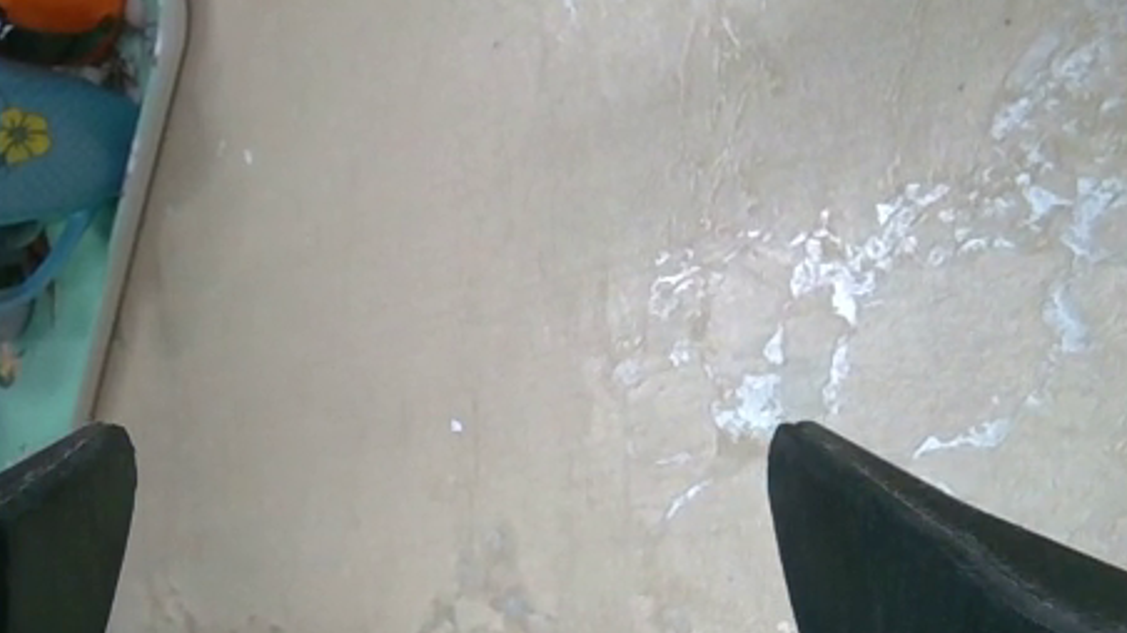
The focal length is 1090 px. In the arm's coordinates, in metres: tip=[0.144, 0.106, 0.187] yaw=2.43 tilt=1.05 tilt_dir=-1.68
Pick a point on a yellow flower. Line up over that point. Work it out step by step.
Yellow flower: at (18, 135)
Going straight down, the gripper lands at: (954, 344)
Offset right in the image ≈ -0.372 m
Offset up in the image ≈ 0.071 m
Image right, in the arm's axes = (cos(yaw), sin(yaw)) = (cos(2.43), sin(2.43)) = (-0.757, 0.653)
Image up, in the arm's axes = (-sin(yaw), cos(yaw)) = (-0.653, -0.757)
Move = offset right · image right + offset up · image up = -0.372 · (-0.757, 0.653) + 0.071 · (-0.653, -0.757) = (0.235, -0.297) m
New position = tip + move = (0.144, 0.106) + (0.235, -0.297) = (0.379, -0.191) m
Distance to move = √(0.235² + (-0.297)²) = 0.379 m
Lined up to begin with (within 0.02 m)? 0.379 ≥ 0.02, so no
